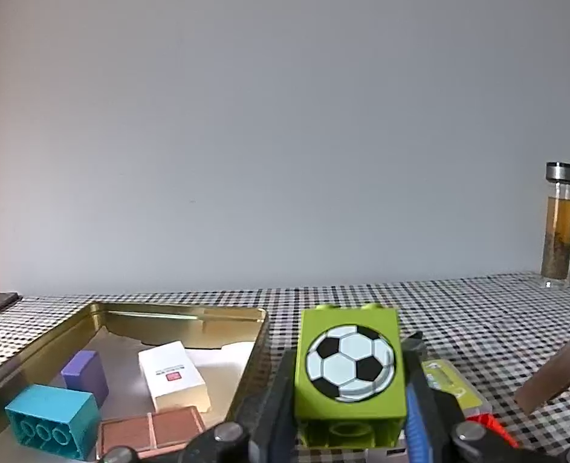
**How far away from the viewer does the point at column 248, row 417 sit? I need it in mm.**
approx. 84mm

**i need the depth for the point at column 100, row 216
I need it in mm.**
approx. 555mm

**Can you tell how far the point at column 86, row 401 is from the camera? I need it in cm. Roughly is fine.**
approx. 20cm

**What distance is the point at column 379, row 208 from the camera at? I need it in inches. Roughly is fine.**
approx. 22in

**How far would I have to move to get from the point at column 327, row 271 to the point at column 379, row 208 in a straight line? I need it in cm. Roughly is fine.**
approx. 13cm

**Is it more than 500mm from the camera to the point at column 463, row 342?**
no

